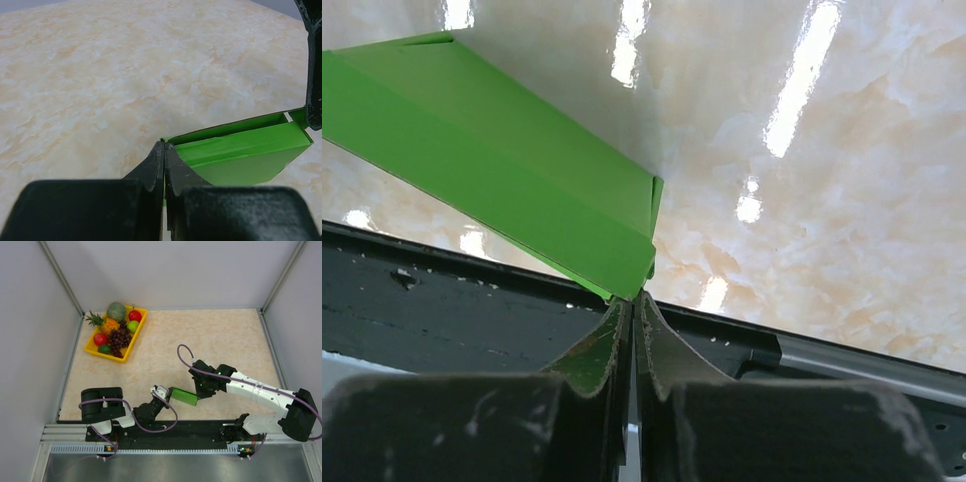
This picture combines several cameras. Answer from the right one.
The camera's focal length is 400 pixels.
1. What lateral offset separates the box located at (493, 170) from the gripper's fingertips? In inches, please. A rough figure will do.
The lateral offset of the box located at (493, 170) from the gripper fingertips is 2 inches left.
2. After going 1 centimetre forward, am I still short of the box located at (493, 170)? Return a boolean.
true
